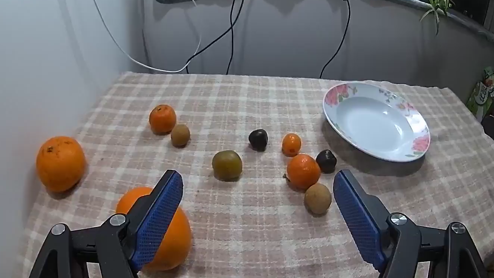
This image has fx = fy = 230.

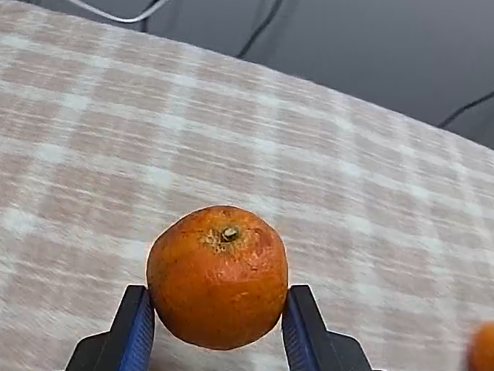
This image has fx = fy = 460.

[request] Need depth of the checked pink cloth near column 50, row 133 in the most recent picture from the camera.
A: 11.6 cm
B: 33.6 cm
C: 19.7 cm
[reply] C: 19.7 cm
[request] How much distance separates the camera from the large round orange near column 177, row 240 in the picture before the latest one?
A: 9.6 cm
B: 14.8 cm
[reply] B: 14.8 cm
